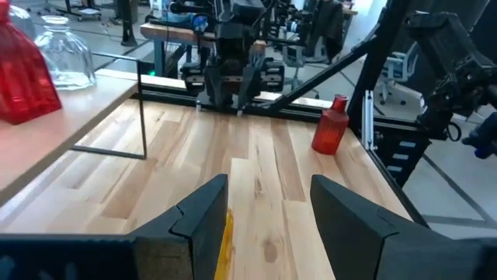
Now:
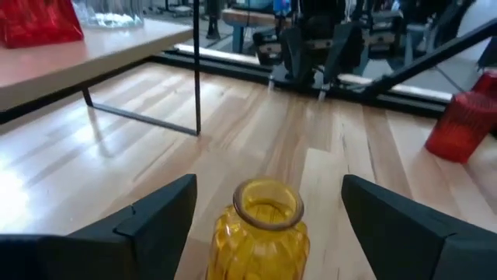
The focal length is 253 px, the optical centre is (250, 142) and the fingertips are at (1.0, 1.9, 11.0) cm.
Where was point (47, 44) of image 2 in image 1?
[39, 116]
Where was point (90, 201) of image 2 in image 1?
[69, 224]
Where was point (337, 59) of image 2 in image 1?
[246, 91]
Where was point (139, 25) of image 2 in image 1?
[94, 84]
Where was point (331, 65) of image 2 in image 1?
[242, 95]
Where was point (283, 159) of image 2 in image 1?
[214, 169]
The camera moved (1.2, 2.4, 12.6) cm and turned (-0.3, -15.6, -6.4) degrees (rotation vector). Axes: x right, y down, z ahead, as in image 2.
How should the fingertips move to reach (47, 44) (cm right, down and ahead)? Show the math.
Match in image 1: (39, 116)
Lens distortion: small
Without the rotation = (39, 116) rotated by (0.3, 15.6, 6.4) degrees = (139, 103)
Disparity in x = 139 - 47 = 92 px
Pixels from centre = 139 - 250 = -111 px
Depth = (focal length * move right - pixels from centre * move ahead) / disparity = (253 * 1.2 - (-111) * 12.6) / 92 = (303.6 - (-1398.6)) / 92 = 1702.2 / 92 = 18.5 cm
Right of the camera: about -15.1 cm
Down from the camera: about -7.2 cm
Offset = (right, down, depth) - fingertips = (-15.1, -7.2, 18.5) - (1.0, 1.9, 11.0) = (-16.1, -9.1, 7.5) cm
Between the fingers? no
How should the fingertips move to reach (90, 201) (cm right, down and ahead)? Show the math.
Match in image 1: (69, 224)
Lens distortion: small
Without the rotation = (69, 224) rotated by (0.3, 15.6, 6.4) degrees = (152, 197)
Disparity in x = 152 - 90 = 62 px
Pixels from centre = 152 - 250 = -98 px
Depth = (focal length * move right - pixels from centre * move ahead) / disparity = (253 * 1.2 - (-98) * 12.6) / 62 = (303.6 - (-1234.8)) / 62 = 1538.4 / 62 = 24.8 cm
Right of the camera: about -15.9 cm
Down from the camera: about 5.8 cm
Offset = (right, down, depth) - fingertips = (-15.9, 5.8, 24.8) - (1.0, 1.9, 11.0) = (-16.9, 3.9, 13.8) cm
Between the fingers? no
